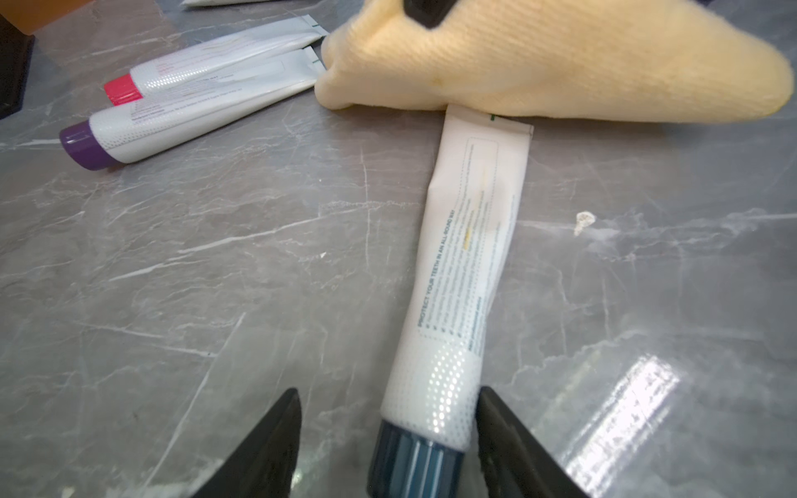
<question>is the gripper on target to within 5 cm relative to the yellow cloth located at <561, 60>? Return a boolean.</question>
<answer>false</answer>
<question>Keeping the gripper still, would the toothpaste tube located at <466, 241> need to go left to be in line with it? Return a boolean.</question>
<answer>true</answer>
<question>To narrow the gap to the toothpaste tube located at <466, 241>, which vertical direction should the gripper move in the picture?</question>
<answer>up</answer>
